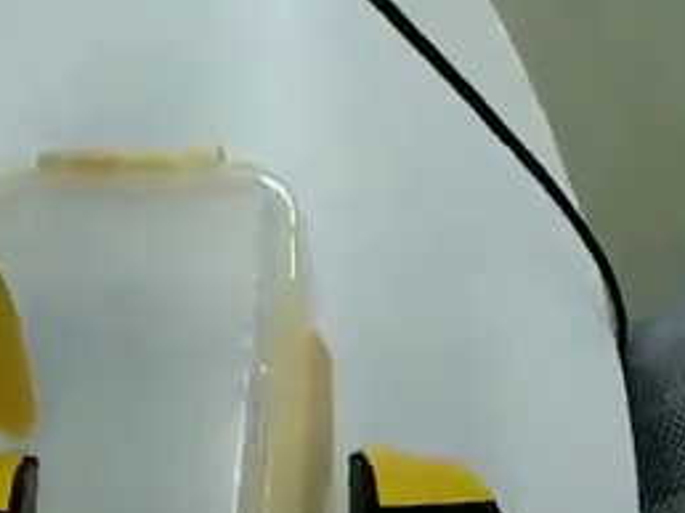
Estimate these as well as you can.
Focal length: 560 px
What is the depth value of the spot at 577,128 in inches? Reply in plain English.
Around 51.9in.
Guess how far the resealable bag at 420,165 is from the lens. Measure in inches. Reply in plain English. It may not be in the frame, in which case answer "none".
none
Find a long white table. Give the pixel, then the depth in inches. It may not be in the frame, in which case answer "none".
176,3, 12.3in
